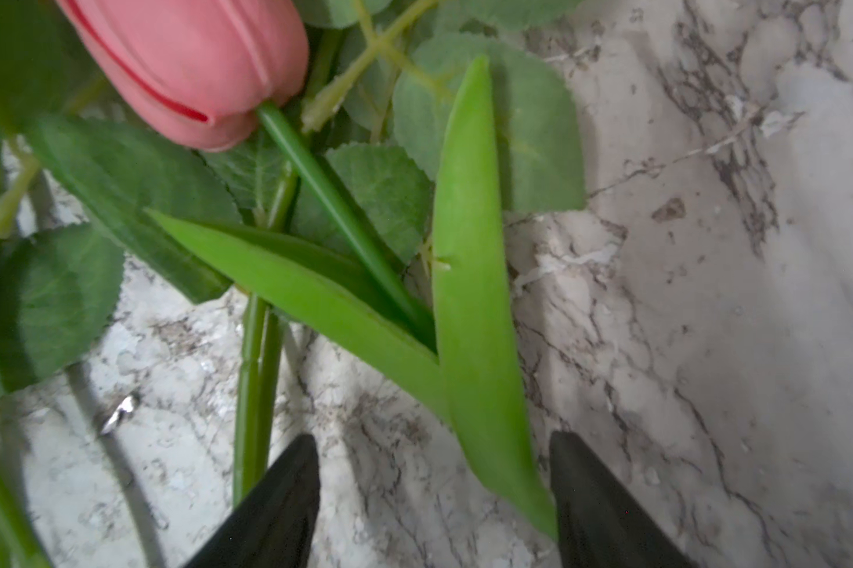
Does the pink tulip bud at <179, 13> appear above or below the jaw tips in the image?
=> above
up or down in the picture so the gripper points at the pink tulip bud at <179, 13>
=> up
